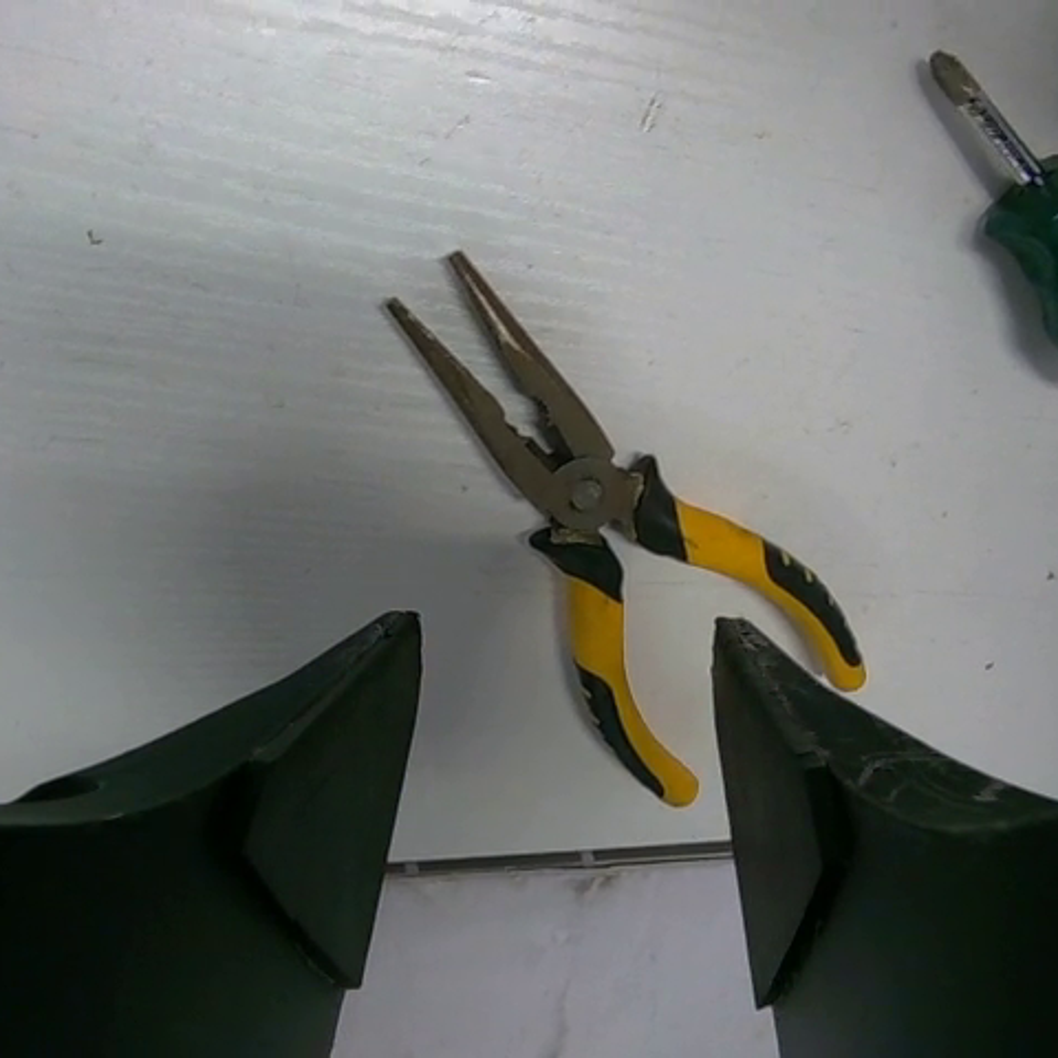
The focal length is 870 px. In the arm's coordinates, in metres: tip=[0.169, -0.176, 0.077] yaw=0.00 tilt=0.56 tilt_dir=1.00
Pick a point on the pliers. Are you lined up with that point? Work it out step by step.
Pliers: at (569, 474)
Where the gripper would land: (485, 500)
Gap right in the picture: about 0.018 m
Gap up in the picture: about 0.008 m
Picture right, in the arm's axes = (cos(yaw), sin(yaw)) = (cos(0.00), sin(0.00)) = (1.000, 0.000)
Picture up, in the arm's axes = (-sin(yaw), cos(yaw)) = (0.000, 1.000)
Move = gap right * picture right + gap up * picture up = 0.018 * (1.000, 0.000) + 0.008 * (0.000, 1.000) = (0.018, 0.008) m
Target = tip + move = (0.169, -0.176) + (0.018, 0.008) = (0.187, -0.168) m
Distance to move = sqrt(0.018^2 + 0.008^2) = 0.01970 m
Lined up (within 0.02 m)? 0.01970 < 0.02, so yes
